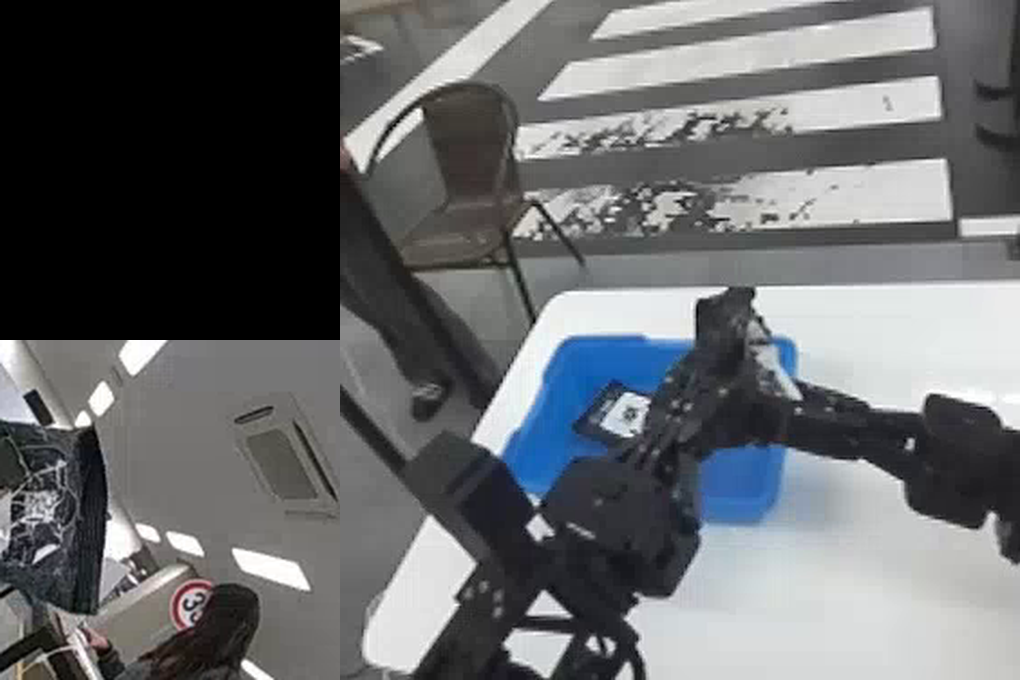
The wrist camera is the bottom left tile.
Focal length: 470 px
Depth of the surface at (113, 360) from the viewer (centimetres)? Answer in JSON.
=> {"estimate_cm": 513.8}
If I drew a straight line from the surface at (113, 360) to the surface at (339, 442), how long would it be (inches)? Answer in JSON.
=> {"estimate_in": 119.3}
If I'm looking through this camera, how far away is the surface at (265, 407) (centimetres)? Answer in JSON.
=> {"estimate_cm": 329.1}
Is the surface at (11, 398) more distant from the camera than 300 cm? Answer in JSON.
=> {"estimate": true}
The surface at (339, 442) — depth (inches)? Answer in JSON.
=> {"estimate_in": 114.1}
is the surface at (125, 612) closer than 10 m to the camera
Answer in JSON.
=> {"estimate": true}
